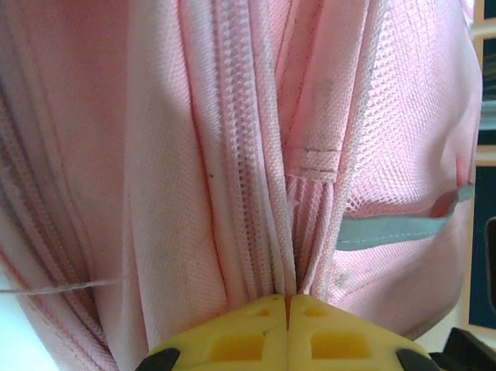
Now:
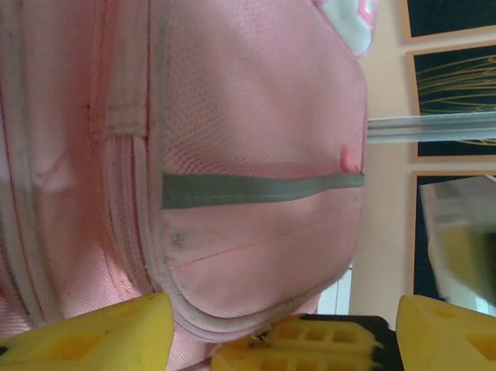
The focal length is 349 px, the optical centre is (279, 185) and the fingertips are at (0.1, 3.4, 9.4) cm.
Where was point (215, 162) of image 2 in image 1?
[376, 201]
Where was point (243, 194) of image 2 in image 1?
[399, 233]
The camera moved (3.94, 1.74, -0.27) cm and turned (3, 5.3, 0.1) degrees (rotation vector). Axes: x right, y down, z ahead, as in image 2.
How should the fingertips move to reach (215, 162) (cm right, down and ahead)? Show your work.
In image 1: (376, 201)
Lens distortion: small
Without the rotation = (376, 201) rotated by (-3, -5.3, -0.1) degrees = (342, 219)
Parallax in x = 342 − 215 = 127 px
Pixels from centre = 342 − 279 = 63 px
Depth = (focal length × move right − pixels from centre × move ahead) / parallax = (349 × 3.94 − 63 × (-0.27)) / 127 = (1375.06 − (-17.01)) / 127 = 1392.07 / 127 = 11.0 cm
Right of the camera = (x − centre x) × depth / focal length = (215 − 279) × 11.0 / 349 = -2.0 cm
Down from the camera = (y − centre y) × depth / focal length = (162 − 185) × 11.0 / 349 = -0.7 cm
Offset = (right, down, depth) − fingertips = (-2.0, -0.7, 11.0) − (0.1, 3.4, 9.4) = (-2.1, -4.1, 1.6) cm
Between the fingers? no
